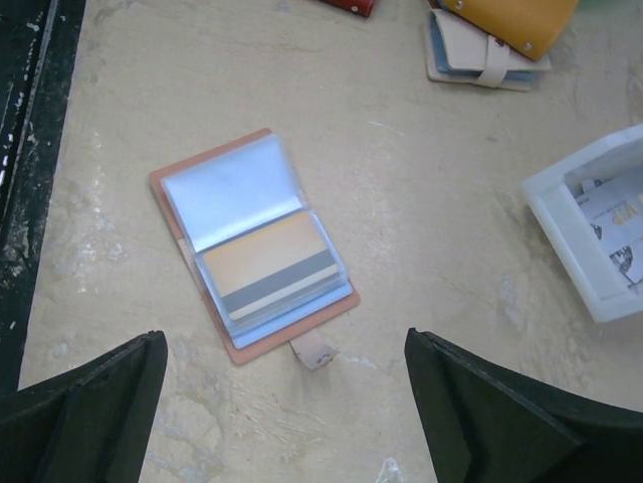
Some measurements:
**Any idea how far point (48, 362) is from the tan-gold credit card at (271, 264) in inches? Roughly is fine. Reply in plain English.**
That's roughly 6 inches.

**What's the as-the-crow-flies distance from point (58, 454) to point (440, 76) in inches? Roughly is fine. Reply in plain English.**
About 17 inches, straight-line.

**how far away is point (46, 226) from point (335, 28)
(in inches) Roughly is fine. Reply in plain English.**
About 12 inches.

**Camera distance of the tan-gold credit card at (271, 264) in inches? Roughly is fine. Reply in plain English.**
It's roughly 12 inches from the lens.

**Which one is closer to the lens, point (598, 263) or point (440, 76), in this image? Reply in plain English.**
That would be point (598, 263).

